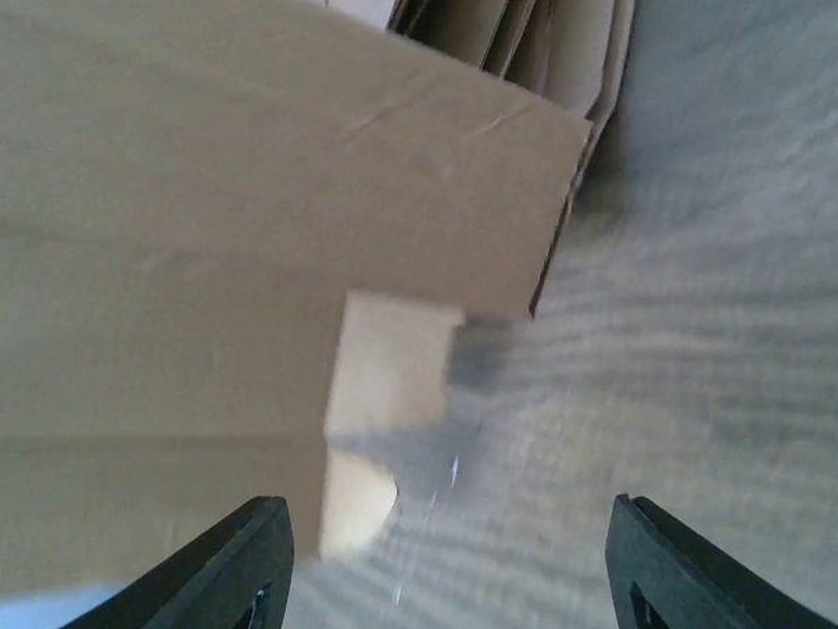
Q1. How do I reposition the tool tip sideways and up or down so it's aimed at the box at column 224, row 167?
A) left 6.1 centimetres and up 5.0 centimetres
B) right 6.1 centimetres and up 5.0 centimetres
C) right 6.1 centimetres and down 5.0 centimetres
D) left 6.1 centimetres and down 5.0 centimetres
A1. A

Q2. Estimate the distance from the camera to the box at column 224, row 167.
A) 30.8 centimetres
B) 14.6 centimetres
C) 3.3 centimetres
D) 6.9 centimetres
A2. B

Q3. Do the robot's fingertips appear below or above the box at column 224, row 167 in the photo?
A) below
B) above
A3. A

